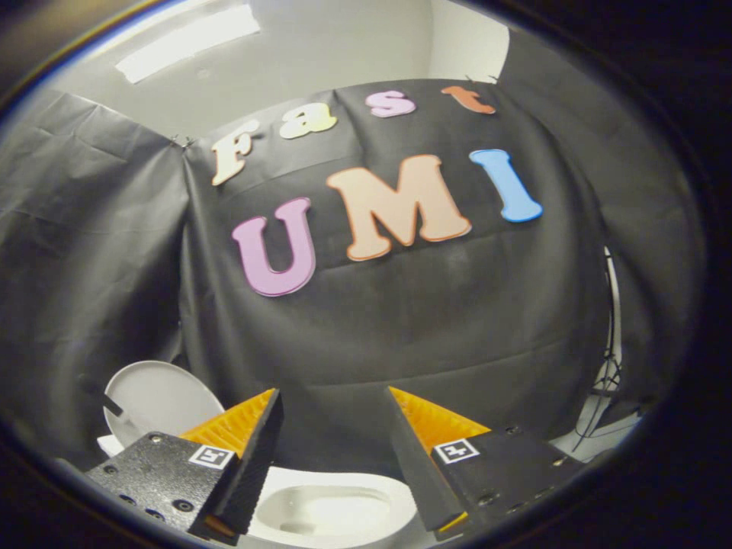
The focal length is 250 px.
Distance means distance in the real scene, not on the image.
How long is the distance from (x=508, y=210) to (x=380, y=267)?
454mm

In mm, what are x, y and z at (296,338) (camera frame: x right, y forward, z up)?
(-187, 630, -200)

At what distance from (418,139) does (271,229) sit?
2.075ft

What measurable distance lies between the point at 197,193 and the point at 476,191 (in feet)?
3.573

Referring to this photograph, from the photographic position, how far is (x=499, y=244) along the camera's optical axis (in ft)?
2.037

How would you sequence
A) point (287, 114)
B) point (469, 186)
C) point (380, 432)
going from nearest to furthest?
point (380, 432), point (469, 186), point (287, 114)

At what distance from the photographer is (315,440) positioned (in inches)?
21.54

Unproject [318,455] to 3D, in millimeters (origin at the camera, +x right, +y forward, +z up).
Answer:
(-120, 532, -629)

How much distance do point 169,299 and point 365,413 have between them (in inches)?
29.14

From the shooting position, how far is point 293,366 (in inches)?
24.00

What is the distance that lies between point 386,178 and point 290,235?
14.26 inches

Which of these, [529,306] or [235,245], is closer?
[529,306]

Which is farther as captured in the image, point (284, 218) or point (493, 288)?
point (284, 218)

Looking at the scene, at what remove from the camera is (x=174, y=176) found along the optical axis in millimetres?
823

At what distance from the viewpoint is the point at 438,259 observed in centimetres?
63.4

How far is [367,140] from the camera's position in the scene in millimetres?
757

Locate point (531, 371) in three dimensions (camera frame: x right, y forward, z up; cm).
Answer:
(48.4, 52.3, -30.6)

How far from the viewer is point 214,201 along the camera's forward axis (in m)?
0.803

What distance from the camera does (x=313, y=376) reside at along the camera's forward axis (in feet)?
1.961

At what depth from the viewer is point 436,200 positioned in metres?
0.673

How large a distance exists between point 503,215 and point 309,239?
593 mm

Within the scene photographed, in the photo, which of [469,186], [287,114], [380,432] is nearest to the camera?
[380,432]

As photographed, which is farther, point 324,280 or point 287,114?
point 287,114
